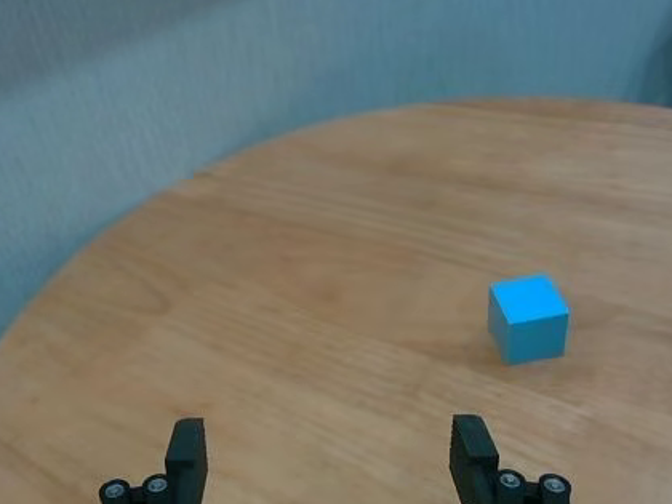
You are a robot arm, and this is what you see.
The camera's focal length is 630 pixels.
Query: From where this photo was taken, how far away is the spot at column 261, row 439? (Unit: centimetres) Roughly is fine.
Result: 31 cm.
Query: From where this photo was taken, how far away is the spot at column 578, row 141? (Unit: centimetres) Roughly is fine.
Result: 48 cm.
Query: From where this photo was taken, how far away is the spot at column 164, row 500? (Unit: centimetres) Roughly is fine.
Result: 14 cm.
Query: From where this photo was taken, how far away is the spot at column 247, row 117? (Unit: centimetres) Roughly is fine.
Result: 55 cm.
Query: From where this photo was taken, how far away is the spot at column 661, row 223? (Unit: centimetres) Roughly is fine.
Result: 40 cm.
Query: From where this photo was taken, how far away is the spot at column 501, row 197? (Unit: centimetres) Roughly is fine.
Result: 44 cm.
